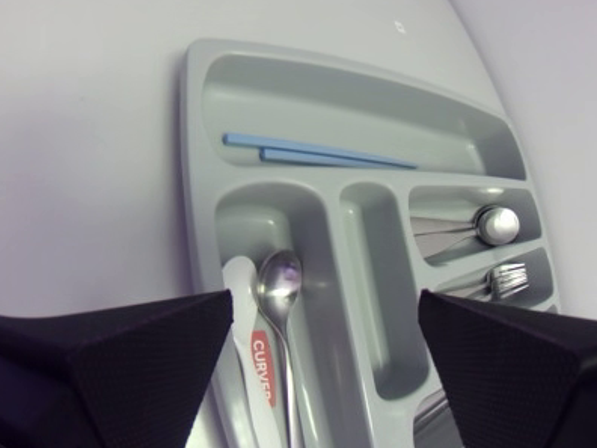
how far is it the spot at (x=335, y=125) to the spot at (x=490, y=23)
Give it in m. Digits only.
0.519
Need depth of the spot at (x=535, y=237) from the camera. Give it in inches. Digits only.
11.8
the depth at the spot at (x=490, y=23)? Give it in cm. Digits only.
49.7
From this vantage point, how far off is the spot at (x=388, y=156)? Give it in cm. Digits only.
27.5
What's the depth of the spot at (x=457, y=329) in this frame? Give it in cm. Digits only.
8.0
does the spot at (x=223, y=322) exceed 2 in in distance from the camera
yes
